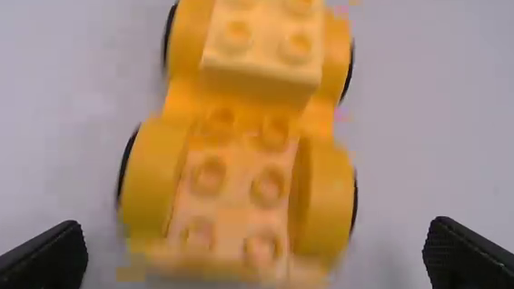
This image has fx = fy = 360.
Question: In the tool frame, what's the up-or-down component of the offset to the paler yellow block at (265, 29) from the tool axis?
Answer: In the eye-in-hand camera, the up/down gap between the gripper's aim and the paler yellow block at (265, 29) is 4.9 cm up.

Question: What's the approach distance from the fingertips to the paler yellow block at (265, 29)?
Answer: The paler yellow block at (265, 29) lies ahead of the gripper tips, along the gripper axis, by 2.9 cm.

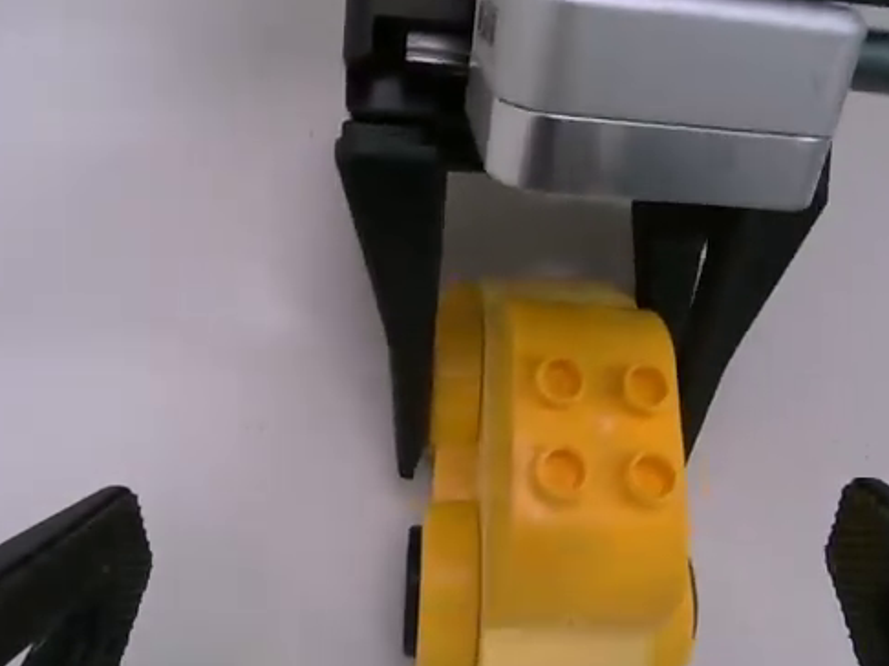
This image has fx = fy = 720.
Question: What's the approach distance from the fingertips to the taxi at (582, 458)?
Answer: The taxi at (582, 458) lies ahead of the gripper tips, along the gripper axis, by 2.9 cm.

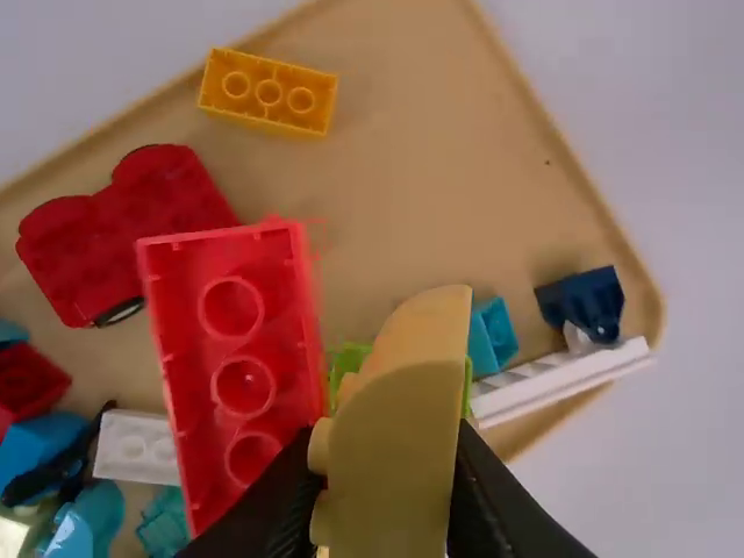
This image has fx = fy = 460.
Question: What's the approach distance from the fingertips to the yellow block at (269, 91)?
Answer: The yellow block at (269, 91) lies ahead of the gripper tips, along the gripper axis, by 18.6 cm.

